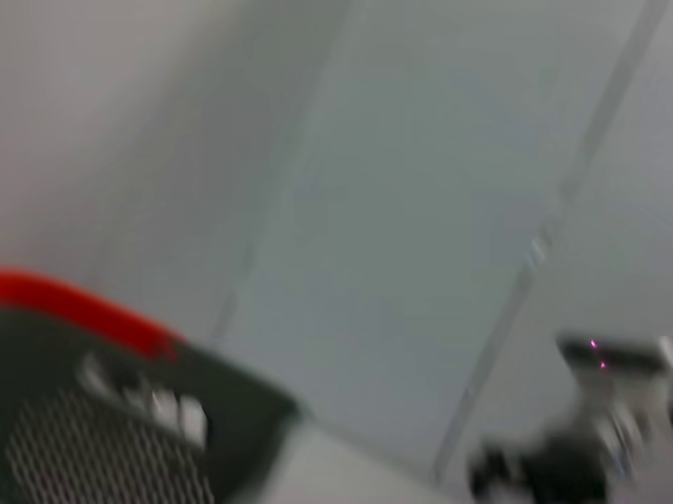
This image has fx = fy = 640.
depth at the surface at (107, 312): 49.3 centimetres
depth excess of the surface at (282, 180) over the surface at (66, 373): 51.4 centimetres
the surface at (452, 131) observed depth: 91.5 centimetres
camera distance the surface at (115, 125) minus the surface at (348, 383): -39.3 centimetres
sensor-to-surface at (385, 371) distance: 93.3 centimetres
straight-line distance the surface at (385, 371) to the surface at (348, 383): 5.9 centimetres
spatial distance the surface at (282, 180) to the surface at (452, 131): 26.4 centimetres
